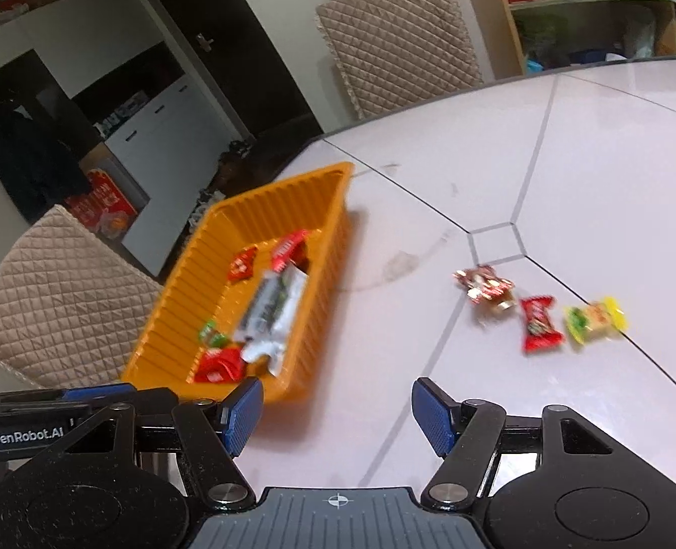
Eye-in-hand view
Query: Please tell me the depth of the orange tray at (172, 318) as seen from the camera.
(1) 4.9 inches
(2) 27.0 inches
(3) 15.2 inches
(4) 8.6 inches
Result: 3
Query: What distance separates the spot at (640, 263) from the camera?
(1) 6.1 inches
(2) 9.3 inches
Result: 2
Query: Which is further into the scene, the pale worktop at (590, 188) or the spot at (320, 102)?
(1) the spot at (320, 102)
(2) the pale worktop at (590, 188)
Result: 1
